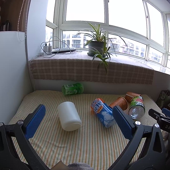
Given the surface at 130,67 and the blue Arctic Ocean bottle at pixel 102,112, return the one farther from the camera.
The surface at 130,67
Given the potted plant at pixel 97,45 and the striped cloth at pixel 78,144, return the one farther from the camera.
The potted plant
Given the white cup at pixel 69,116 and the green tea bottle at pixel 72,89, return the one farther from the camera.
The green tea bottle
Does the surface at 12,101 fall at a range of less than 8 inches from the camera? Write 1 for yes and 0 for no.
0
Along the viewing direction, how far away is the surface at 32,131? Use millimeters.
62 millimeters
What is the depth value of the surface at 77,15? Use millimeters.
843 millimeters
